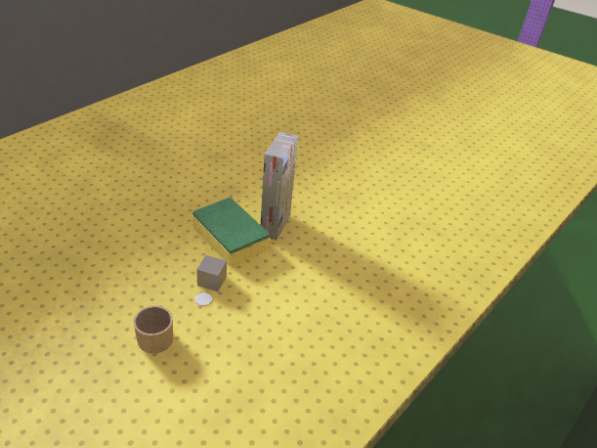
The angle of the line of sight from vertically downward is 51°.
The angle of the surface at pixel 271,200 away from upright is 0°.
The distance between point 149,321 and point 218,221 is 0.201 m.
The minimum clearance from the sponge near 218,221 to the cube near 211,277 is 0.020 m.
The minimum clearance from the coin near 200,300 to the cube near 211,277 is 0.009 m.
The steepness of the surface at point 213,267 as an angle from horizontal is 0°.
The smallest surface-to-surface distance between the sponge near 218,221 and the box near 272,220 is 0.007 m.
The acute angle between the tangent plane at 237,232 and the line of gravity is 90°.
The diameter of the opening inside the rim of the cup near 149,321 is 0.043 m.
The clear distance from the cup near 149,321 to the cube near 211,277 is 0.084 m.
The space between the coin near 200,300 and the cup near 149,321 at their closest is 0.056 m.
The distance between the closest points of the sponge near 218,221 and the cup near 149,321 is 0.140 m.
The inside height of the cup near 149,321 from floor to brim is 0.032 m.
